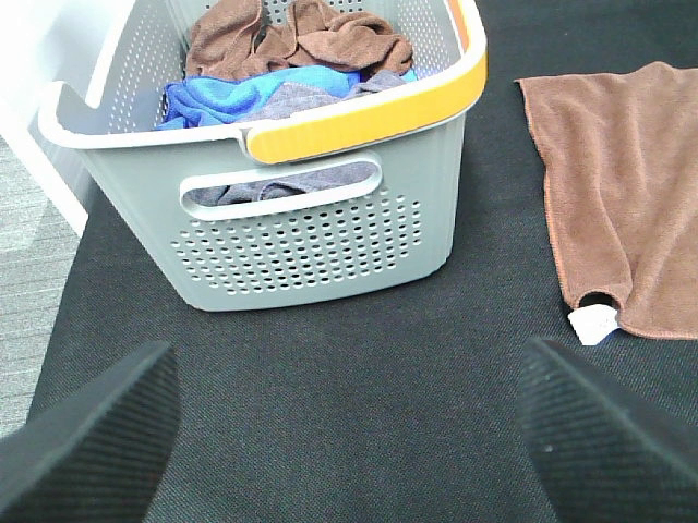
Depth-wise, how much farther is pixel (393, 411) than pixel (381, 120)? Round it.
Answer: approx. 3 in
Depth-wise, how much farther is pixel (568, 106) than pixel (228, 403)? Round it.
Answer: approx. 6 in
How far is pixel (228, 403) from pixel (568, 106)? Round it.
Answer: approx. 17 in
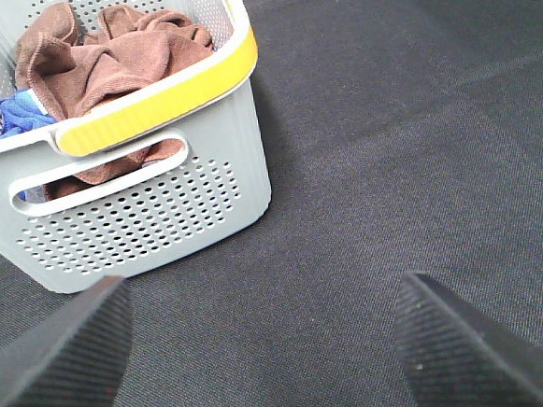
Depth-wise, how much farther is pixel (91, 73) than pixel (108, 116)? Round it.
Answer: approx. 7 in
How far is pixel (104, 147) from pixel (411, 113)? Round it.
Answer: approx. 13 in
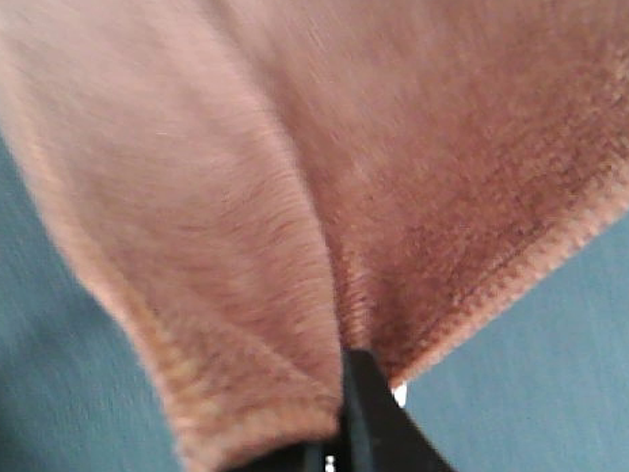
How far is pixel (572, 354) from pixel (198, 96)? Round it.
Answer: approx. 5 in
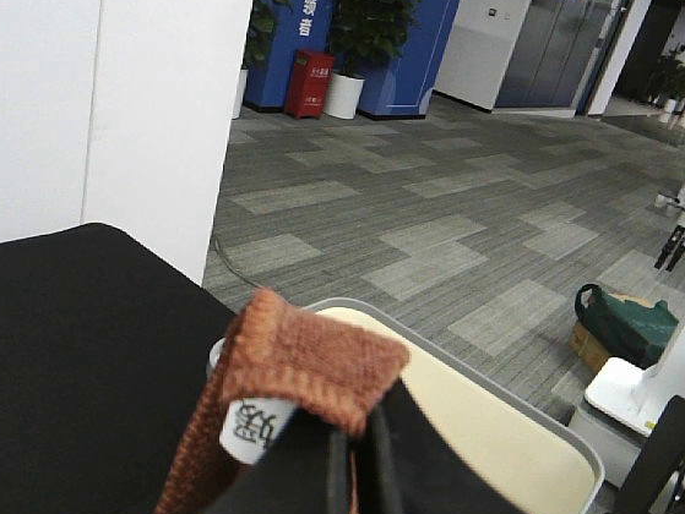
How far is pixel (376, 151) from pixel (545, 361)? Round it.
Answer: approx. 99 in
